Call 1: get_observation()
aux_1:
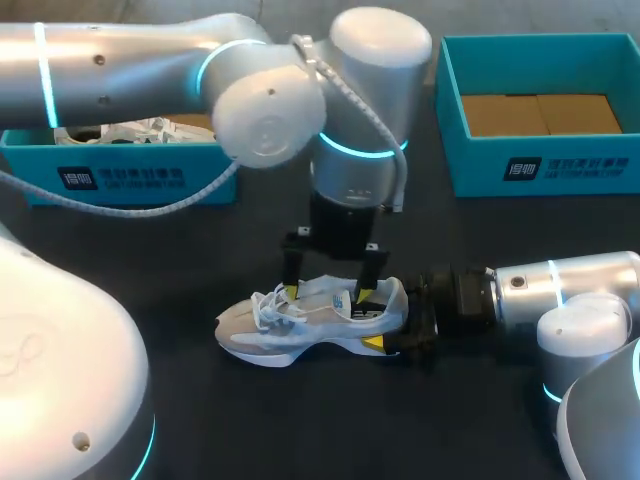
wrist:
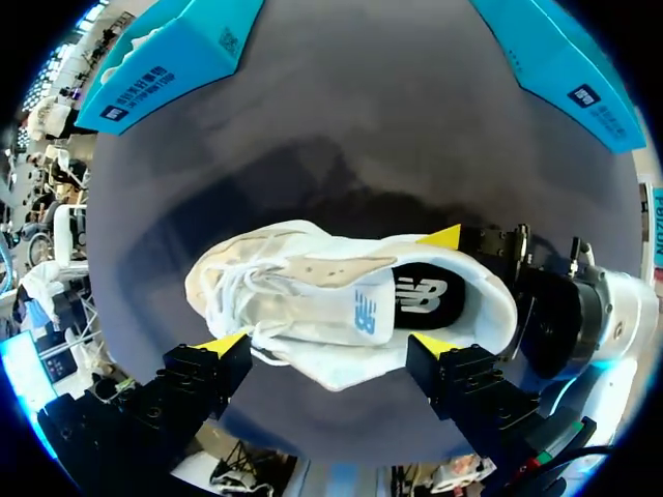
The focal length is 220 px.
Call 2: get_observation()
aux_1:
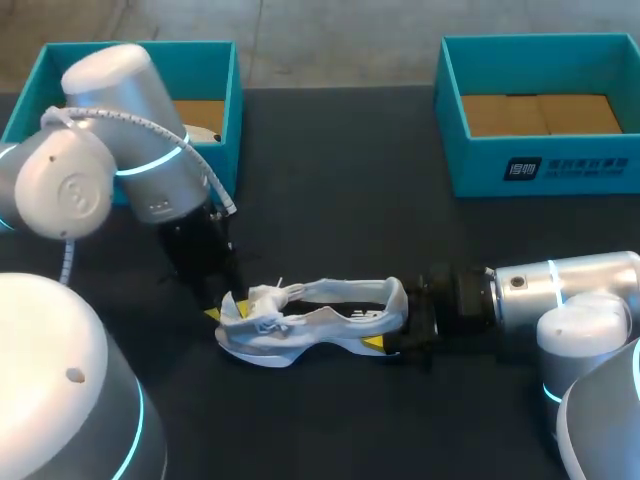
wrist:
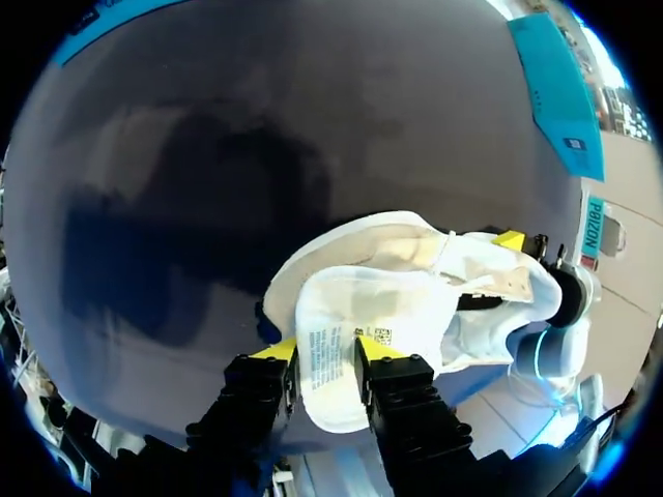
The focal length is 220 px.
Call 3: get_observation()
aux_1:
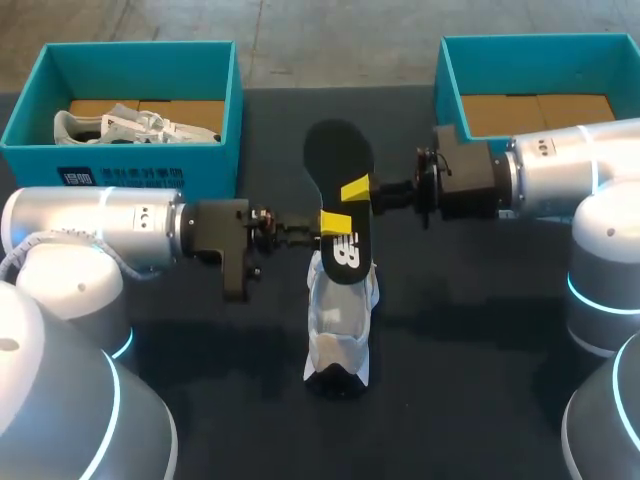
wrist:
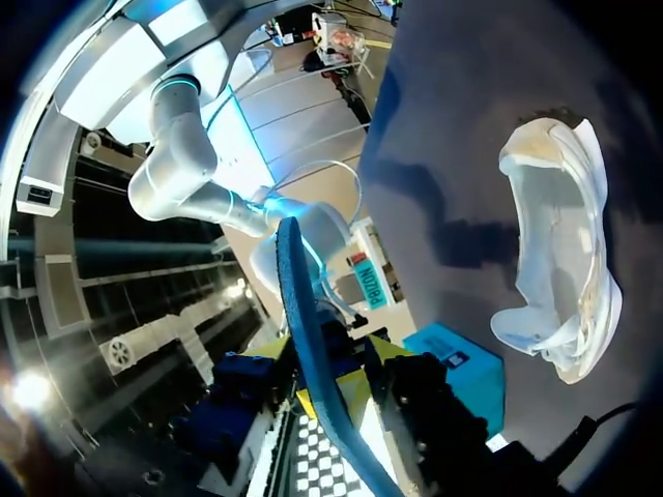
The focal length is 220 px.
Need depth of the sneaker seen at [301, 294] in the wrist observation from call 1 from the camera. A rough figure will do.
around 14 centimeters
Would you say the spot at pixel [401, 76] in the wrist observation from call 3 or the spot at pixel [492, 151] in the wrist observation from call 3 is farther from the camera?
the spot at pixel [401, 76] in the wrist observation from call 3
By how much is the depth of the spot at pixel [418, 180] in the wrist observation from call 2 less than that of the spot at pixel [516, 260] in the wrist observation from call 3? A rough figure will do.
6 centimeters
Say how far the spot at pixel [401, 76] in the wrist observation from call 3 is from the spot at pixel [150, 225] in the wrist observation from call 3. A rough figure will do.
around 589 centimeters
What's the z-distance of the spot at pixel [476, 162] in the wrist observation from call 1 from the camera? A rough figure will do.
around 18 centimeters
